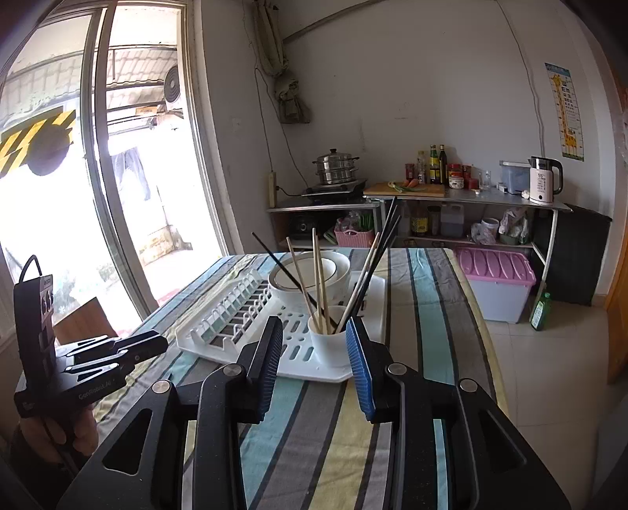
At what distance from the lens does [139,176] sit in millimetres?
2087

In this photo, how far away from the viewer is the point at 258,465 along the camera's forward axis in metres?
0.20

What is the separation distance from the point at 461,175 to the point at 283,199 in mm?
1201

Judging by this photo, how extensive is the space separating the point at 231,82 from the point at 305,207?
3.078ft

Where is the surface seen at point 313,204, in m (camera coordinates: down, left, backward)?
(-0.342, -0.010, -1.393)

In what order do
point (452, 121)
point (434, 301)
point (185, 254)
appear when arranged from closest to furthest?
point (434, 301) < point (452, 121) < point (185, 254)

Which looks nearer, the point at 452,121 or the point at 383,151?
the point at 452,121

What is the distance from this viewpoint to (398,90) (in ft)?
4.01

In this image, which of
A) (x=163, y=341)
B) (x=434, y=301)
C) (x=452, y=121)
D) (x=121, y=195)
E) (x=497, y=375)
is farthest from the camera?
(x=121, y=195)

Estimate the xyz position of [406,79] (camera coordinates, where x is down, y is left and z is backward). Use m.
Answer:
(-1.210, -0.625, -1.161)

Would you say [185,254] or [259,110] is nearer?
[259,110]

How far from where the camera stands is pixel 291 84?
1392 mm

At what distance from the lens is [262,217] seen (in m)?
1.52

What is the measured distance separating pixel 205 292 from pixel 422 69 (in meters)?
1.74

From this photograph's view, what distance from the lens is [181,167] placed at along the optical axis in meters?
2.48

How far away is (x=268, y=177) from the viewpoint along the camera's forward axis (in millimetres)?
1482

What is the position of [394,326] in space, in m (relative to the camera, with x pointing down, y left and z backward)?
(0.106, -0.138, -0.378)

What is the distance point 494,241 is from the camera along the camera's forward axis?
46.27 inches

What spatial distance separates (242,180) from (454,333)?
4.403 ft

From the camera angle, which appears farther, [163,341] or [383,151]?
[383,151]

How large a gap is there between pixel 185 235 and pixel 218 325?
3118 mm

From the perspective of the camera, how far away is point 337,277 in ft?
1.38

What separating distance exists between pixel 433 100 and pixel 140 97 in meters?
3.10
